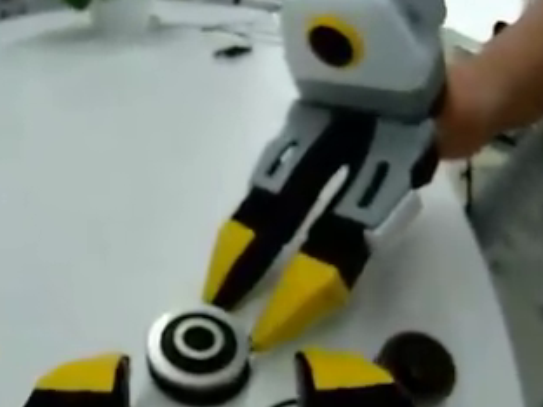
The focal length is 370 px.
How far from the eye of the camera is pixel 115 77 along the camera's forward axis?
44.6 centimetres

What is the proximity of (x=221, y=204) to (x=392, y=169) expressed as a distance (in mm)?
127

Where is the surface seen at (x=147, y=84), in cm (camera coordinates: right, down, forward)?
(-15.6, -15.3, 43.5)

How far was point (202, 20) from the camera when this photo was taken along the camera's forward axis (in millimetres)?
996

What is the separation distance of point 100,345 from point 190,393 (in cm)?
4.9

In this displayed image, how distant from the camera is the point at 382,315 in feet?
0.635

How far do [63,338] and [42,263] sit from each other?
5.3 centimetres

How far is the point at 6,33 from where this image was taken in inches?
26.74

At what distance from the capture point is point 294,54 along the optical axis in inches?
6.76

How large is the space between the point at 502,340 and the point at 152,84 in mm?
455

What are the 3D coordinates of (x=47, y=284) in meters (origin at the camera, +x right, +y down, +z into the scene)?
(-0.112, 0.043, 0.161)

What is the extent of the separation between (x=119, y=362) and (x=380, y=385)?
0.247ft

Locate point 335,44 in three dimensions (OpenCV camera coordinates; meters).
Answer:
(0.031, -0.070, 0.154)

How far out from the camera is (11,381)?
0.113 m

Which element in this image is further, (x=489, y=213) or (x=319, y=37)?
(x=489, y=213)

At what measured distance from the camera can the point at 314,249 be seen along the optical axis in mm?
158

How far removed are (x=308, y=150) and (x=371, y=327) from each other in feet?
0.326

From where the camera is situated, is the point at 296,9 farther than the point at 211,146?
No

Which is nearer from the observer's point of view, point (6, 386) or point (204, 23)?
point (6, 386)

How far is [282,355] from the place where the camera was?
0.162 m

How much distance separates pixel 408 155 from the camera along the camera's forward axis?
16.2 centimetres

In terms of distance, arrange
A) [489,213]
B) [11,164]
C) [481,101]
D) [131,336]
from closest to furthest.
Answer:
[131,336] < [481,101] < [11,164] < [489,213]

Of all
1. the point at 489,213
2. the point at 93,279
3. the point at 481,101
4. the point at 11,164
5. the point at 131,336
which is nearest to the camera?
the point at 131,336
